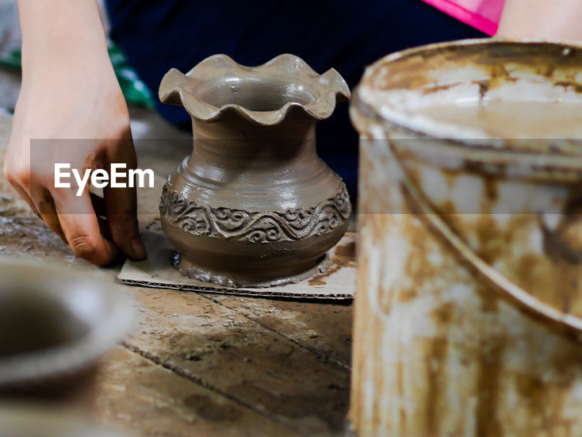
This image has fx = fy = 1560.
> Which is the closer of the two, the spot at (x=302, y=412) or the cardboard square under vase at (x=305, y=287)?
The spot at (x=302, y=412)
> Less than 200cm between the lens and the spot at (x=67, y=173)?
Yes
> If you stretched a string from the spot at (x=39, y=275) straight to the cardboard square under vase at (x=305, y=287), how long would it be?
32.0cm
